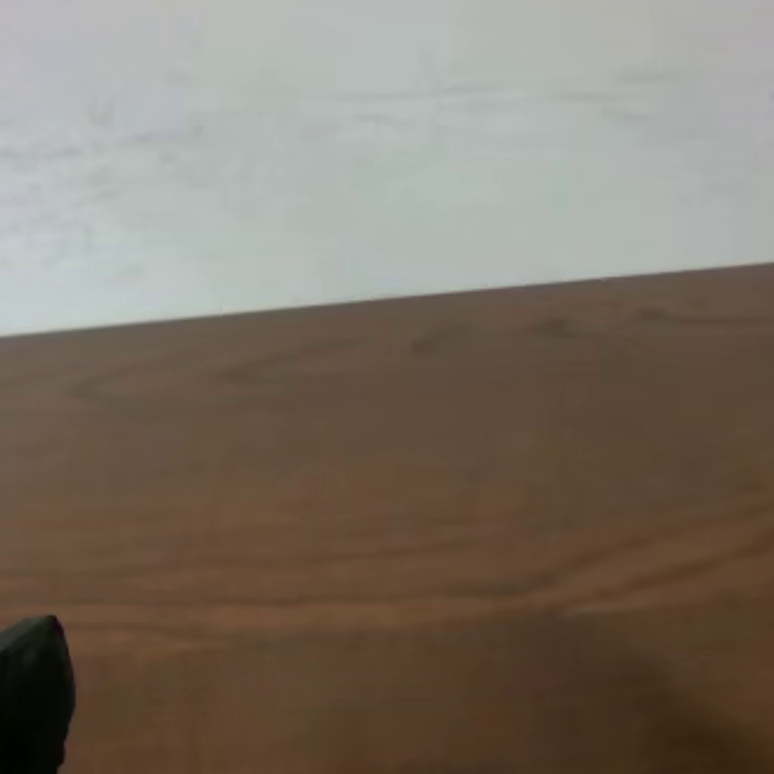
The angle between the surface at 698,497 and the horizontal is 0°.
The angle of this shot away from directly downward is 60°.
